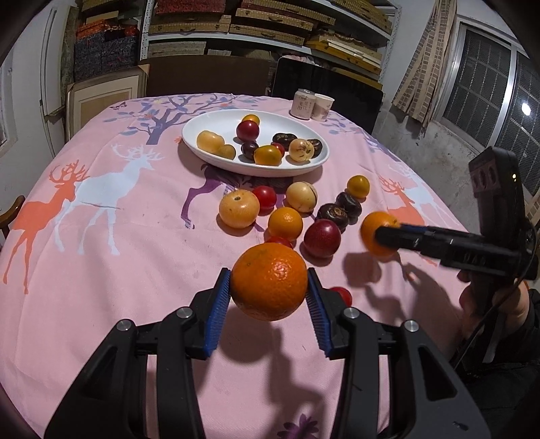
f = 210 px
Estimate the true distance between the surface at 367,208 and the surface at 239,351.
10.4 inches
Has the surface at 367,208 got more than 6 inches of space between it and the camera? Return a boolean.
True
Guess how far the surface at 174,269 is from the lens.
6.5 inches
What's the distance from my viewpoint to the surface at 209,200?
9.4 inches
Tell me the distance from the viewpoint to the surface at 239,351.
5.1 inches
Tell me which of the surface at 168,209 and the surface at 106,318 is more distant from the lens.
The surface at 168,209
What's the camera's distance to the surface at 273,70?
45.8 inches
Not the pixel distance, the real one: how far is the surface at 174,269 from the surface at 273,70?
58.5 inches
